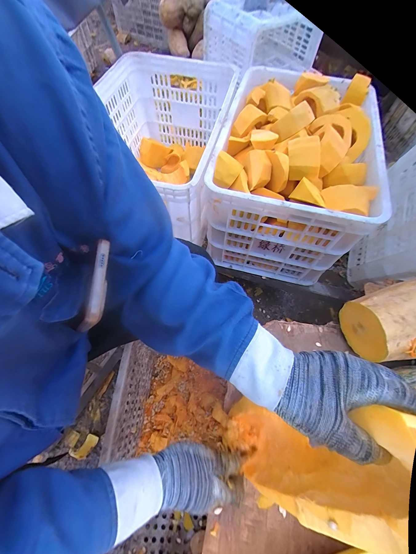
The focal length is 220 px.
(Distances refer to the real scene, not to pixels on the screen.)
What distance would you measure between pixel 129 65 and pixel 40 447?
0.95 metres

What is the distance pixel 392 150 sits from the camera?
1284 mm

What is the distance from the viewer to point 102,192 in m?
0.19

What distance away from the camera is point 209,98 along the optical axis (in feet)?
2.20

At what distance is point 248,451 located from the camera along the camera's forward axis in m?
0.32

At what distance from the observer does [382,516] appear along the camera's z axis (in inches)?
6.70

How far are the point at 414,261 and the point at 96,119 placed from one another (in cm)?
61.2

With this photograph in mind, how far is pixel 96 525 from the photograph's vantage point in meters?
0.20

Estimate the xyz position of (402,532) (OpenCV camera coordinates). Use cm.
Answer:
(13.9, 18.4, 15.8)

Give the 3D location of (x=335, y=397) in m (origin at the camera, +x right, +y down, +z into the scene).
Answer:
(0.104, 0.098, 0.180)

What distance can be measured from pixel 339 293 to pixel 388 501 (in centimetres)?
54.0

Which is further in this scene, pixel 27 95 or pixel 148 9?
pixel 148 9

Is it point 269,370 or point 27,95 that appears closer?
point 27,95

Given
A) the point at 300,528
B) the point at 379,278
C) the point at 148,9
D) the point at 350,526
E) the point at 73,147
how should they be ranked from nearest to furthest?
the point at 73,147 < the point at 350,526 < the point at 300,528 < the point at 379,278 < the point at 148,9

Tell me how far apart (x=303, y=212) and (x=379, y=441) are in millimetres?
332

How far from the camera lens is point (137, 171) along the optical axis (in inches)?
9.38

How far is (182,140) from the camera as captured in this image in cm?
80.3

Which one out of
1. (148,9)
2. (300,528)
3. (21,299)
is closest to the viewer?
(21,299)

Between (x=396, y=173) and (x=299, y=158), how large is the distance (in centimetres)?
42.1

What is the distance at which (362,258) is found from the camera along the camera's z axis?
669mm

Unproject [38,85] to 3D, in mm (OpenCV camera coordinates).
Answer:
(-107, -122, 140)

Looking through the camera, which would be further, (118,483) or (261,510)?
(261,510)

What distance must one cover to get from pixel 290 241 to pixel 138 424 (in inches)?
22.79
